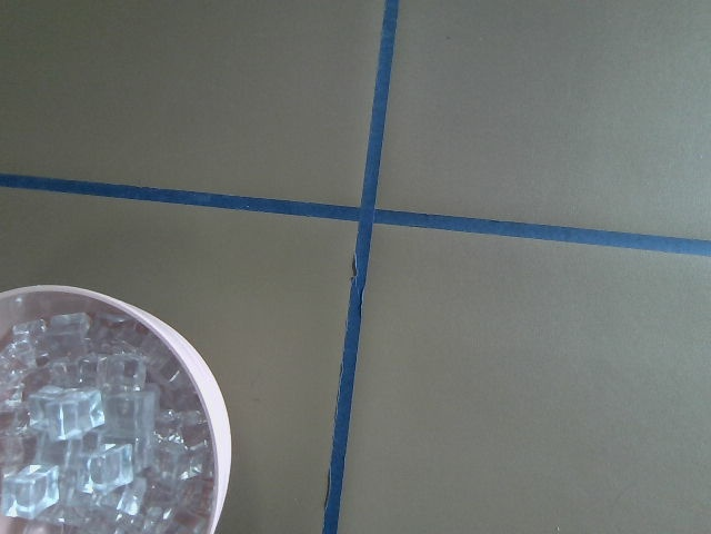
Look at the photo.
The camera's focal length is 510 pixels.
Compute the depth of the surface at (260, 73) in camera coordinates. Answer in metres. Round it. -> 0.38 metres.
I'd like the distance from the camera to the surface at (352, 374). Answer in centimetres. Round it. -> About 36 centimetres.
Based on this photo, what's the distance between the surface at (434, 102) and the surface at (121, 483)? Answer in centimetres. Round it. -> The distance is about 32 centimetres.
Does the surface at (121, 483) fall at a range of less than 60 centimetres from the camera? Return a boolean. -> True
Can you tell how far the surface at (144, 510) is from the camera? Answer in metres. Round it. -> I'd estimate 0.32 metres.
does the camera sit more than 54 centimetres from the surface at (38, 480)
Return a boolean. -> False
